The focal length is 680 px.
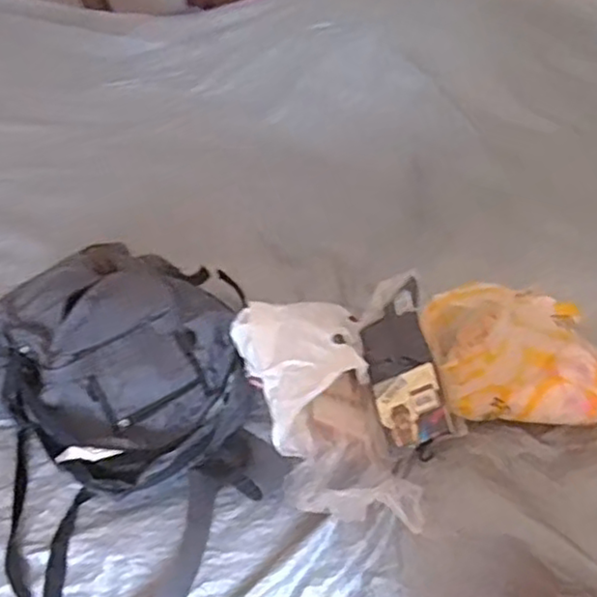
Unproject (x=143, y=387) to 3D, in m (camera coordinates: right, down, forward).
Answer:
(-0.203, 0.117, 0.910)

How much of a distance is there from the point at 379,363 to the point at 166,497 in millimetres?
331

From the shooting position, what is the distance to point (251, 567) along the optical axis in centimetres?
85.0

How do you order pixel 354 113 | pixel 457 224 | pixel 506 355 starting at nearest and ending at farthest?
pixel 506 355
pixel 457 224
pixel 354 113

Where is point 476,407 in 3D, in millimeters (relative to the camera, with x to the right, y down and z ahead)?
(210, 128, 787)

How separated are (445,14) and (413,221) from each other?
2.155 feet

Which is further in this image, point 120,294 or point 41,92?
point 41,92

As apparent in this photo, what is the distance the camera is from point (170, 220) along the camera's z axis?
137.0 cm

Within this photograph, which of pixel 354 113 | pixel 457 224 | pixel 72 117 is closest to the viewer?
pixel 457 224

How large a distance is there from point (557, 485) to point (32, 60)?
156.4 centimetres

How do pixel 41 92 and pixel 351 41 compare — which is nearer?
pixel 351 41

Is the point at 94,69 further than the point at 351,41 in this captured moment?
Yes

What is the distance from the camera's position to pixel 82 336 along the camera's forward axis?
0.90m

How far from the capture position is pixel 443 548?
77.3 centimetres

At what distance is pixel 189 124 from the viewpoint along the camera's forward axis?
1.53m

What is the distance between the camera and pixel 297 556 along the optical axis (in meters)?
0.83

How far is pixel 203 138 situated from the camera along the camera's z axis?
4.906ft

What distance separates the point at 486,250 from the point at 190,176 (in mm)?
668

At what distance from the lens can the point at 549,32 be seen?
152.8 centimetres

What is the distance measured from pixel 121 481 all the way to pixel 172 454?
0.07m

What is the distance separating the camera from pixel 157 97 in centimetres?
160.8

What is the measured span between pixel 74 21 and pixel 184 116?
59.1 centimetres

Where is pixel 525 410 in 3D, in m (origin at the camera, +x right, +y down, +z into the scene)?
(0.261, 0.128, 0.765)
